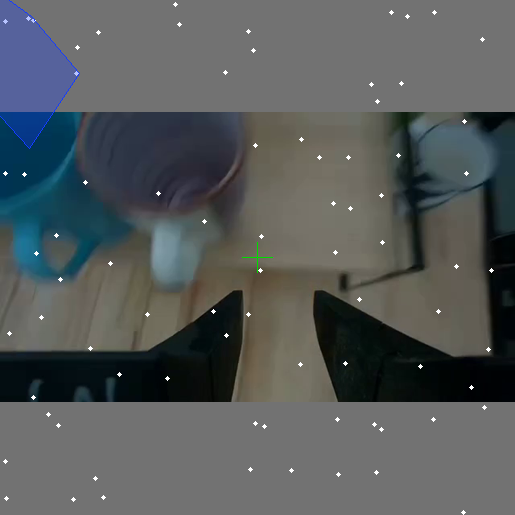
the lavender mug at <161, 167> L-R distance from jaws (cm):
left 7.7
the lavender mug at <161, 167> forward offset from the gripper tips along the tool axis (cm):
8.9
